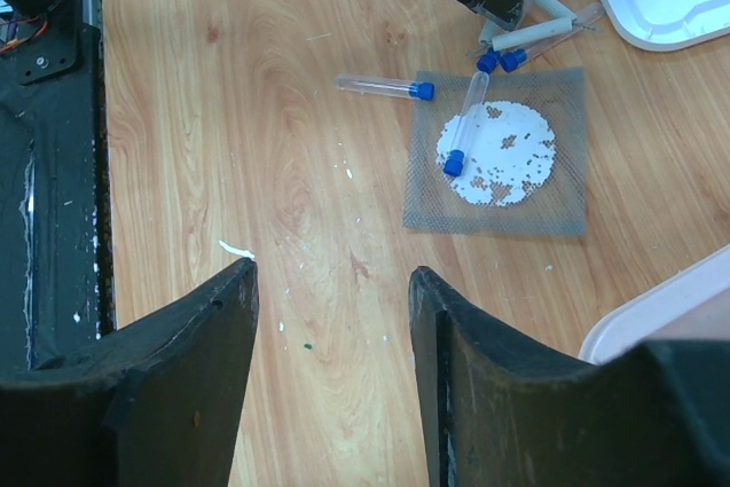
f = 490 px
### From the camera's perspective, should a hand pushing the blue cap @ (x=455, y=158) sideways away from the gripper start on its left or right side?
Left

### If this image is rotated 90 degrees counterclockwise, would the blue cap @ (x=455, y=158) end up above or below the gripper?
Above

